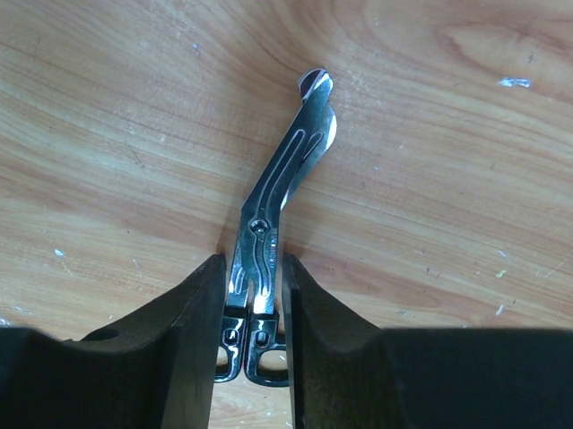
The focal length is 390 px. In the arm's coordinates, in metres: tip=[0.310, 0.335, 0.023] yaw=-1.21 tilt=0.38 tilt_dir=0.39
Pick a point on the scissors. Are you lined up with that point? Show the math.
Scissors: pixel (251, 337)
Where the gripper would land: (252, 262)
Error right in the image ≈ -0.001 m
Error up in the image ≈ -0.038 m
Image right, in the arm's axes = (cos(yaw), sin(yaw)) = (cos(-1.21), sin(-1.21)) = (0.353, -0.936)
Image up, in the arm's axes = (-sin(yaw), cos(yaw)) = (0.936, 0.353)
Move = error right × image right + error up × image up = -0.001 × (0.353, -0.936) + (-0.038) × (0.936, 0.353) = (-0.036, -0.012) m
Target = tip + move = (0.310, 0.335) + (-0.036, -0.012) = (0.274, 0.323) m
Distance to move = √((-0.036)² + (-0.012)²) = 0.038 m
Lined up (within 0.02 m)? 0.038 ≥ 0.02, so no
